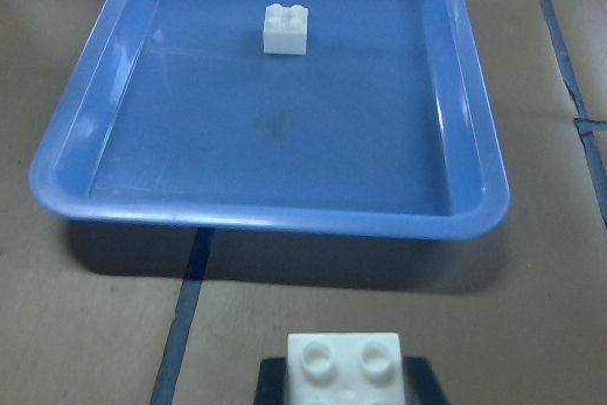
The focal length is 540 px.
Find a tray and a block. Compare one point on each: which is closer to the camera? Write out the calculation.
Tray: pixel (181, 126), depth ≈ 35.9 cm
Block: pixel (285, 23), depth ≈ 39.9 cm
Compare the depths: 35.9 < 39.9
Closer: tray
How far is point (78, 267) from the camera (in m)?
0.291
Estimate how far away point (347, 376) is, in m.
0.147
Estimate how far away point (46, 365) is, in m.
0.259
